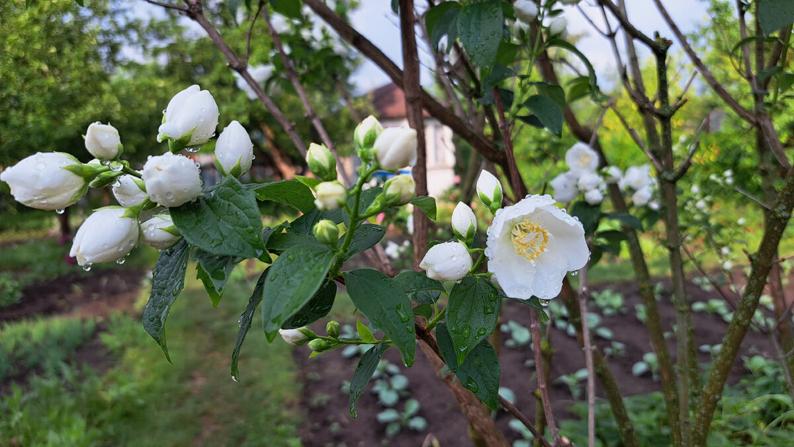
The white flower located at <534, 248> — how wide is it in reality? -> roughly 3.9 centimeters
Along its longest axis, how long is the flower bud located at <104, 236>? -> roughly 2.6 centimeters
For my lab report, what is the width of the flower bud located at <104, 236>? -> roughly 1.8 centimeters
